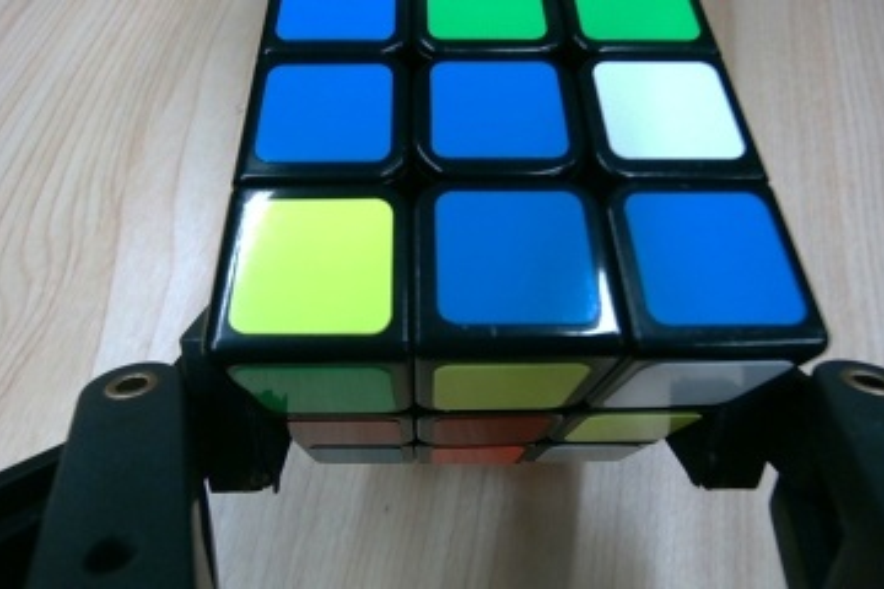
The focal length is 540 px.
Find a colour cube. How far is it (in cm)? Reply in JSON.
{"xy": [511, 288], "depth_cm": 6.2}
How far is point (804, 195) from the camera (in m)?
0.149
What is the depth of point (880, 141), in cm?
15.6
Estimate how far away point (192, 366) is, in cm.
7.7
